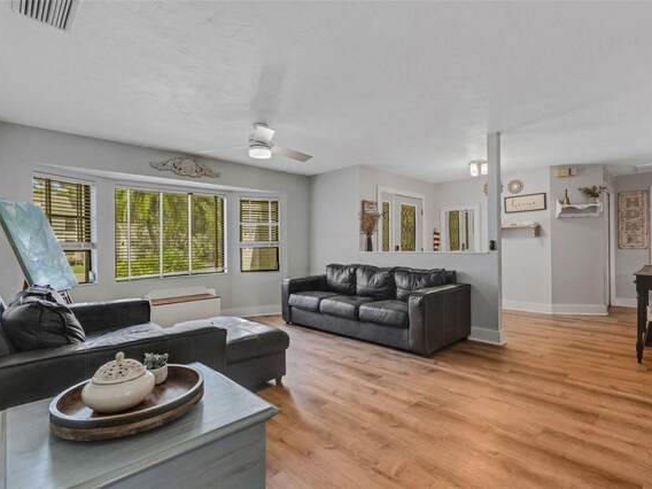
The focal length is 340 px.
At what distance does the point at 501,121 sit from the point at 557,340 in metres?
2.62

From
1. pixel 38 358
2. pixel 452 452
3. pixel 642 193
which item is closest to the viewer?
pixel 38 358

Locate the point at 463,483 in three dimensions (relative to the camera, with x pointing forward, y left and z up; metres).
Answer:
(1.64, -0.68, -1.18)

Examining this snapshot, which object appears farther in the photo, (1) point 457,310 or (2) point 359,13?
(1) point 457,310

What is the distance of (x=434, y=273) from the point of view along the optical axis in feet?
13.6

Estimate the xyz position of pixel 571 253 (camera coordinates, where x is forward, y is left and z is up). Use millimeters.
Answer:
(5312, -3956, -139)

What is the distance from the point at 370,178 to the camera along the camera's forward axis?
5708 millimetres

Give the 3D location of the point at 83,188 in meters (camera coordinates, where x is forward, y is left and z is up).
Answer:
(4.37, 2.99, 0.69)

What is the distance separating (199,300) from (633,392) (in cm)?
478

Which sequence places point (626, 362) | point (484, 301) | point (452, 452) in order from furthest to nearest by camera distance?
point (484, 301) → point (626, 362) → point (452, 452)

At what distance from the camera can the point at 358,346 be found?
3.91 metres

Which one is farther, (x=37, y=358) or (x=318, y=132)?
(x=318, y=132)

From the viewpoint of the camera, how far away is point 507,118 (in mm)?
3372

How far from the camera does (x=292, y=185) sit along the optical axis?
6067mm

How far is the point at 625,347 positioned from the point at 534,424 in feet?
7.88

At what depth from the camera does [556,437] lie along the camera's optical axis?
198cm

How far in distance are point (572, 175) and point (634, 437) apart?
4.58 m

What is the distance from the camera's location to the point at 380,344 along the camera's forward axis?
3.91 metres

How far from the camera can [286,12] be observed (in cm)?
183

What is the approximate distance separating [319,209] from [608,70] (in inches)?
173

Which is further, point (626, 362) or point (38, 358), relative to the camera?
point (626, 362)

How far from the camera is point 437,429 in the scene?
2.11 m

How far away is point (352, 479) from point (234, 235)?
4501 millimetres
